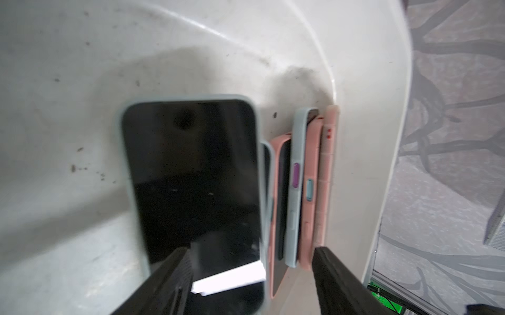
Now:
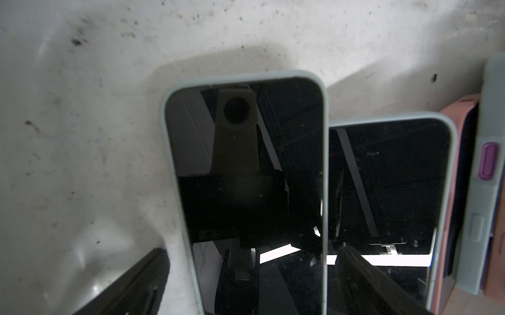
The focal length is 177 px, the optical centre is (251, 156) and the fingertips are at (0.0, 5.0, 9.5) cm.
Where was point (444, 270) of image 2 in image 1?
[274, 255]
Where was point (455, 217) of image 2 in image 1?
[280, 214]
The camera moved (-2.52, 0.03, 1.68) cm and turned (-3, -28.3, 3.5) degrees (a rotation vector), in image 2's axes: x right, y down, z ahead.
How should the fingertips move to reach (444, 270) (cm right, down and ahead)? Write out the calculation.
In image 1: (274, 255)
Lens distortion: small
Corrected for the turn = (274, 255) rotated by (3, 28.3, -3.5) degrees = (383, 259)
Parallax in x = 383 − 444 = -61 px
Pixels from centre = 383 − 251 = 132 px
Depth = (focal length × move right − pixels from centre × move ahead) ÷ parallax = (177 × (-2.52) − 132 × 1.68) ÷ (-61) = (-446.04 − 221.76) ÷ (-61) = -667.8 ÷ (-61) = 10.9 cm
Right of the camera ≈ 11.9 cm
Down from the camera ≈ 6.6 cm
Offset = (right, down, depth) − fingertips = (11.9, 6.6, 10.9) − (0.0, 5.0, 9.5) = (11.9, 1.6, 1.4) cm
Between the fingers? no
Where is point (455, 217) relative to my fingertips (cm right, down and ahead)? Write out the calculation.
In image 1: (280, 214)
Lens distortion: small
Corrected for the turn = (280, 214) rotated by (3, 28.3, -3.5) degrees = (390, 211)
Parallax in x = 390 − 455 = -65 px
Pixels from centre = 390 − 251 = 139 px
Depth = (focal length × move right − pixels from centre × move ahead) ÷ parallax = (177 × (-2.52) − 139 × 1.68) ÷ (-65) = (-446.04 − 233.52) ÷ (-65) = -679.56 ÷ (-65) = 10.5 cm
Right of the camera ≈ 12.1 cm
Down from the camera ≈ 3.4 cm
Offset = (right, down, depth) − fingertips = (12.1, 3.4, 10.5) − (0.0, 5.0, 9.5) = (12.1, -1.6, 1.0) cm
Between the fingers? no
